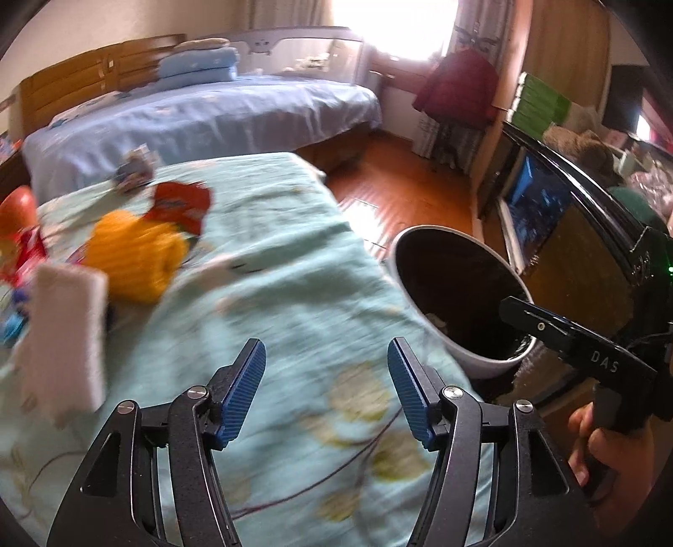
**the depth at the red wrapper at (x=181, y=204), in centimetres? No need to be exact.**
18 centimetres.

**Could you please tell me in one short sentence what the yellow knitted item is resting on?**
It is resting on the teal floral cloth.

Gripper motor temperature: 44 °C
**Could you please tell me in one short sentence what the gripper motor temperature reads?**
The gripper motor temperature reads 44 °C.

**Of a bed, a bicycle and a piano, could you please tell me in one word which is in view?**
Bed

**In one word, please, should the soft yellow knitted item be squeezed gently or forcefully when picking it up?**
Gently

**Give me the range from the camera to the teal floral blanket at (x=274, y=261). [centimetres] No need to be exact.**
20 centimetres.

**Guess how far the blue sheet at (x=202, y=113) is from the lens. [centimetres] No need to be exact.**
48 centimetres.

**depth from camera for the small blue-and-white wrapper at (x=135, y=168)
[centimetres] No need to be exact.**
25 centimetres.

